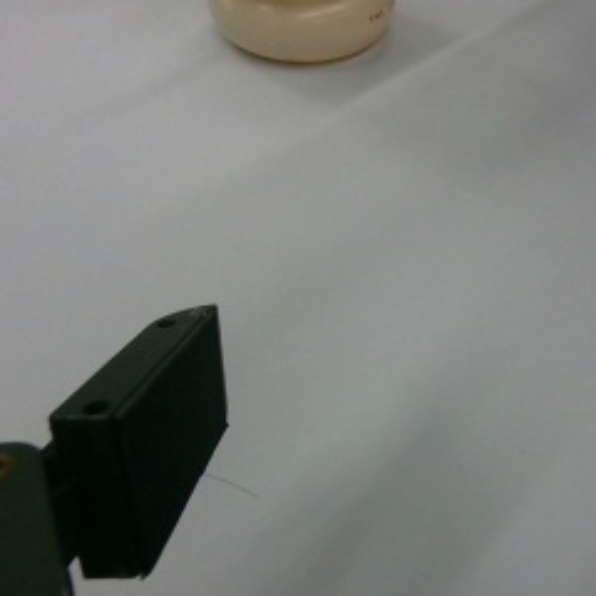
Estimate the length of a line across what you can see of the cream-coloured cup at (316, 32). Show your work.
True span ≈ 8.9 cm
Edges: (219, 32), (386, 32)
Apparent span = 386 - 219 = 167 px
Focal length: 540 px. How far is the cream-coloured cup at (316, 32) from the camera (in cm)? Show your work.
Depth = focal length * true span / apparent span = 540 * 8.9 / 167 = 28.8 cm
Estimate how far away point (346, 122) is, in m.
0.27
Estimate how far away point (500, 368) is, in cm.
18.7
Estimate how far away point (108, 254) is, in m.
0.21
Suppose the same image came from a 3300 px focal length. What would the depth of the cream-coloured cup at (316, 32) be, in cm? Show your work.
Depth = focal length * true span / apparent span = 3300 * 8.9 / 167 = 175.9 cm
